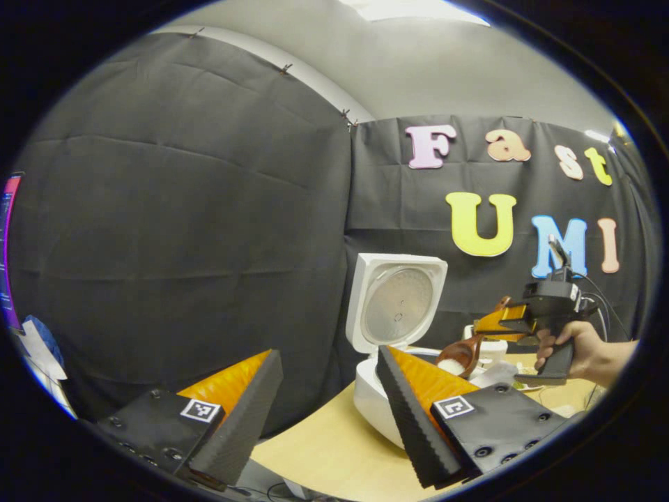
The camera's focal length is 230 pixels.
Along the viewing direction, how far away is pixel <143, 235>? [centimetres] 41.9 centimetres.
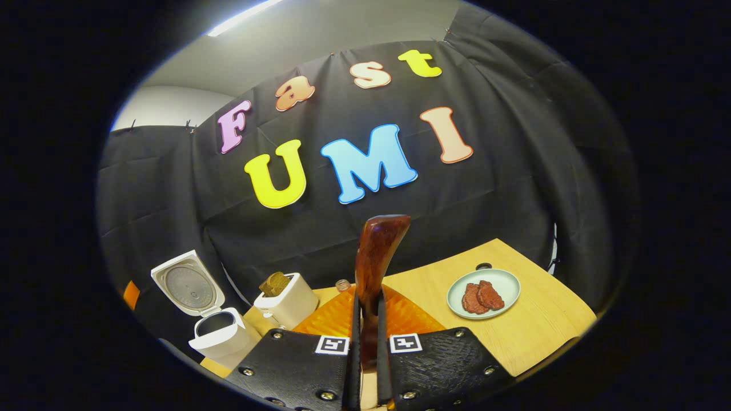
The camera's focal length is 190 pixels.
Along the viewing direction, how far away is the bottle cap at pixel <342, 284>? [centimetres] 34.8 centimetres.
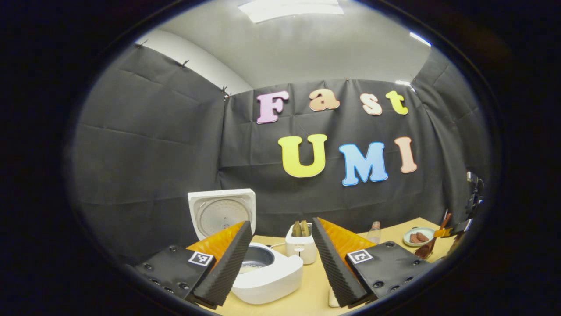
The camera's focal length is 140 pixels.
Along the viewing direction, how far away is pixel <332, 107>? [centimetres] 100.8 centimetres.
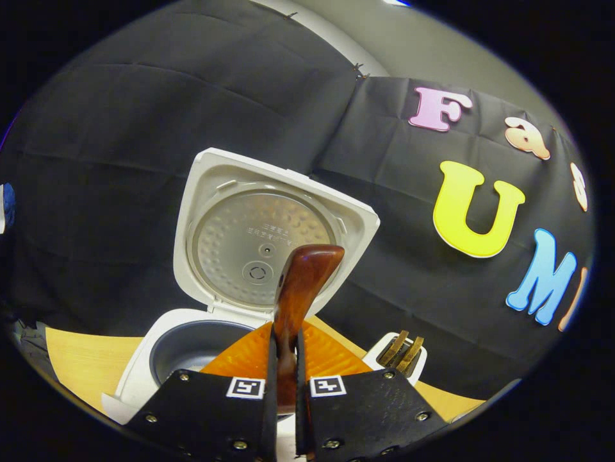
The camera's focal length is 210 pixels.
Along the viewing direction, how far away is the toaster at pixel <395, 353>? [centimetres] 27.4 centimetres.
